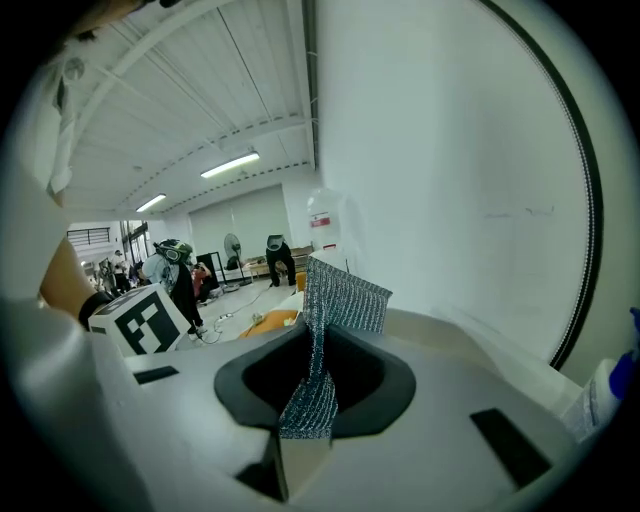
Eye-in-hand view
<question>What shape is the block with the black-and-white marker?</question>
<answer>It is shaped like a cube.</answer>
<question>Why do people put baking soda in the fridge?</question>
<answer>To absorb odors</answer>
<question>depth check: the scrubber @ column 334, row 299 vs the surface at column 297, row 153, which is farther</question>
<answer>surface at column 297, row 153</answer>
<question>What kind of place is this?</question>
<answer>It is an indoor room with white walls, a white ceiling and several people in the background.</answer>
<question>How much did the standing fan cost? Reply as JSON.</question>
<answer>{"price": null, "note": "can't tell from the photo"}</answer>
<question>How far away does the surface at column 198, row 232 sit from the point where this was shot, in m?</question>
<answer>4.04</answer>
